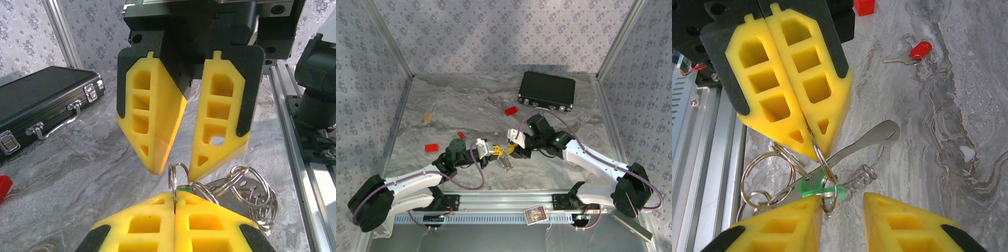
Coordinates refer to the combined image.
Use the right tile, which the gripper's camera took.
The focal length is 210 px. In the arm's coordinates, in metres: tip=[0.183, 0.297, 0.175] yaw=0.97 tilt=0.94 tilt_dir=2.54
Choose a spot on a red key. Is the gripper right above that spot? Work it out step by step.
Red key: at (919, 51)
Spot straight below the gripper: (843, 223)
Gap right in the image ≈ 0.129 m
Gap up in the image ≈ 0.254 m
Image right, in the arm's axes = (cos(yaw), sin(yaw)) = (cos(0.97), sin(0.97)) = (0.565, 0.825)
Image up, in the arm's axes = (-sin(yaw), cos(yaw)) = (-0.825, 0.565)
Move = gap right · image right + gap up · image up = 0.129 · (0.565, 0.825) + 0.254 · (-0.825, 0.565) = (-0.137, 0.250) m
New position = tip + move = (0.183, 0.297) + (-0.137, 0.250) = (0.046, 0.547) m
Length of the move = √((-0.137)² + 0.250²) = 0.285 m
Lined up (within 0.02 m)? 0.285 ≥ 0.02, so no
